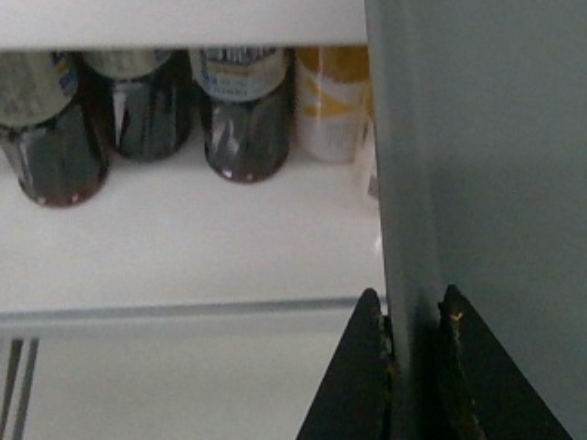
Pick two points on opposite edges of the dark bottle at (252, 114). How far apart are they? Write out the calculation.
Actual span ≈ 6.0 cm
Endpoints: (202, 114), (290, 114)
Span in pixels = 290 − 202 = 88 px
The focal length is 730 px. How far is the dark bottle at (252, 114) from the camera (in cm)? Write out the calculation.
Distance from the camera = focal length × actual span / span in pixels = 730 × 6.0 / 88 = 49.8 cm
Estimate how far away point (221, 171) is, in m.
0.542
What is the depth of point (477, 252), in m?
0.111
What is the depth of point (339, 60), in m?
0.471
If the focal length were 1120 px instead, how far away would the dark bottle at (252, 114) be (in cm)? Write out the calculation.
Distance from the camera = focal length × actual span / span in pixels = 1120 × 6.0 / 88 = 76.4 cm
